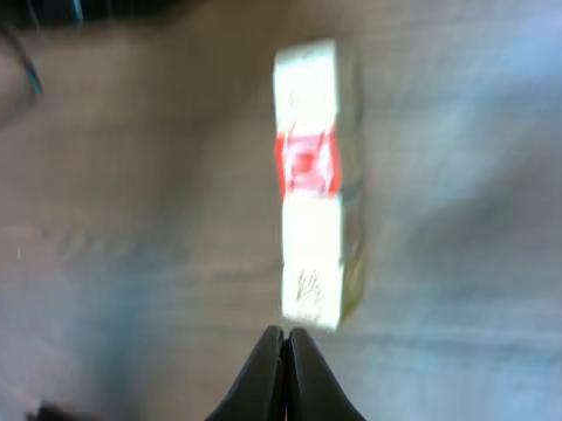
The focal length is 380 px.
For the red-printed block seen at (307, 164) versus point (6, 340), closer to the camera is the red-printed block seen at (307, 164).
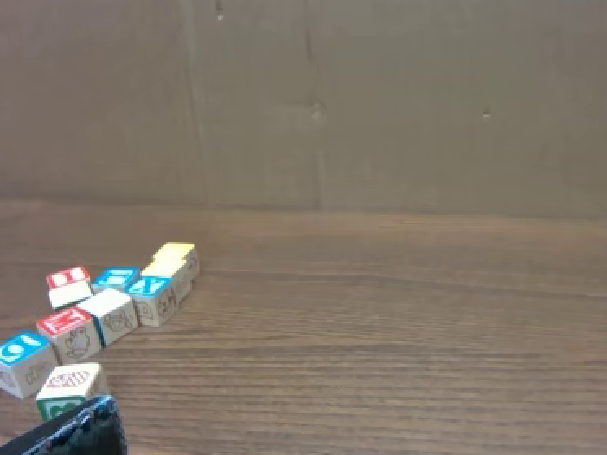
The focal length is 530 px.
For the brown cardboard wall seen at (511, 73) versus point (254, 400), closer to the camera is point (254, 400).
